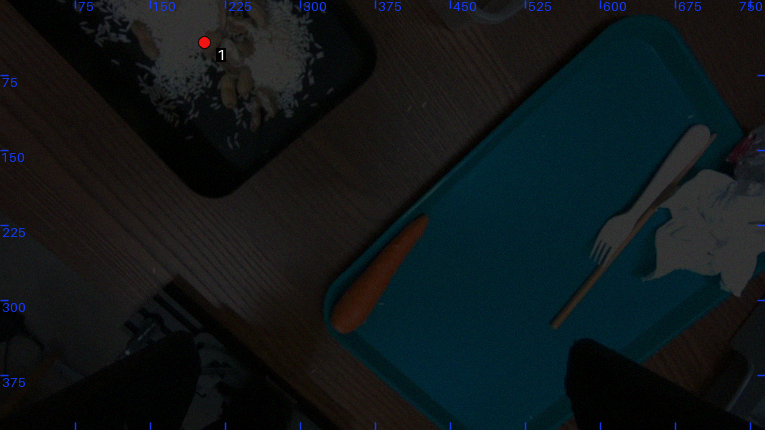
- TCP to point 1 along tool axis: 10.5 inches
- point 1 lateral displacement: left: 5.6 inches
